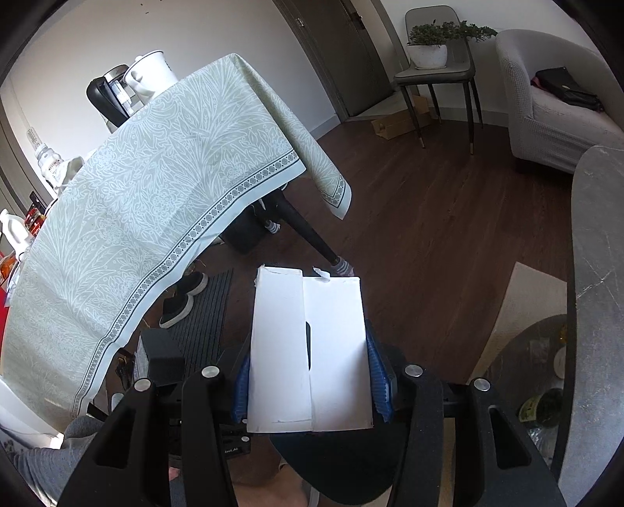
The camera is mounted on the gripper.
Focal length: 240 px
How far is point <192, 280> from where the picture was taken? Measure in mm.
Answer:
Somewhere near 1158 millimetres.
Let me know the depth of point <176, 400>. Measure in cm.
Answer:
Somewhere near 6.5 centimetres.
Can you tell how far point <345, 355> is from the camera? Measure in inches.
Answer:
Roughly 3.8 inches.
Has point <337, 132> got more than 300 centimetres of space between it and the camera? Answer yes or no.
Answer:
No.
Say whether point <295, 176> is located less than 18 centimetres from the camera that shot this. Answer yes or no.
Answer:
No.
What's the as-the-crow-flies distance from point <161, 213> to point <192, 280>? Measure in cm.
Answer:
That's roughly 91.8 centimetres.
